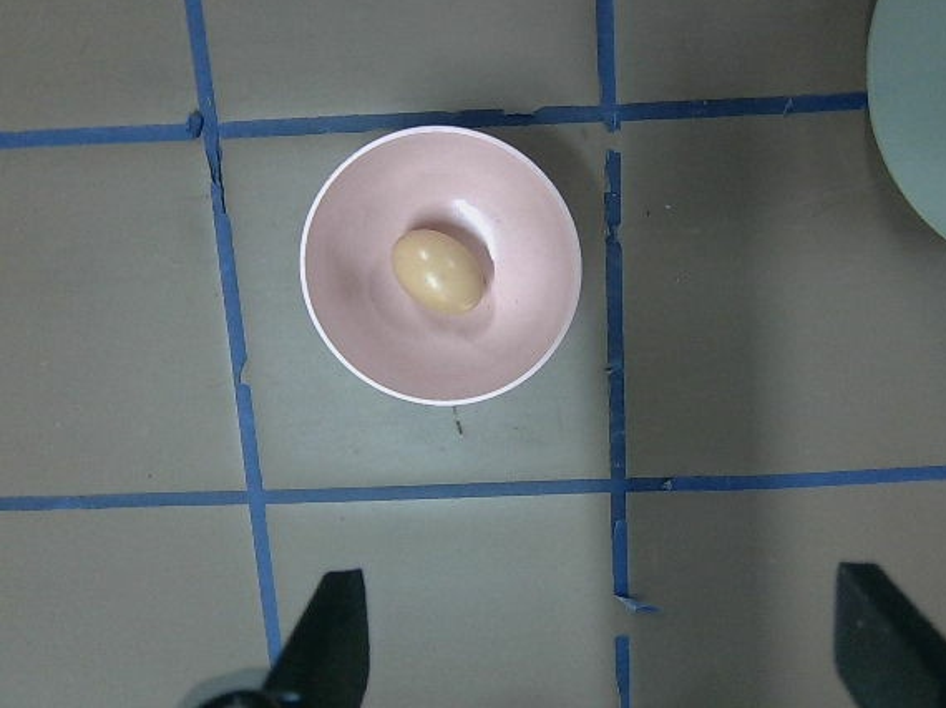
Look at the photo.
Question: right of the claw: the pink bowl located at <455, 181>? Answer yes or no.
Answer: no

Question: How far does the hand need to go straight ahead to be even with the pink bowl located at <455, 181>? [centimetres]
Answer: Roughly 30.2 centimetres ahead of the tips.

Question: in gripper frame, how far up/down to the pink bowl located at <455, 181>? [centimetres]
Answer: Move the gripper 10.3 centimetres up.

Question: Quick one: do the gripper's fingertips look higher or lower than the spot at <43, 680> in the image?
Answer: In the image, the gripper's fingertips appear higher than the spot at <43, 680>.

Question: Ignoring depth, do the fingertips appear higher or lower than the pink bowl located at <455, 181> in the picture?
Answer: In the picture, the fingertips appear lower than the pink bowl located at <455, 181>.

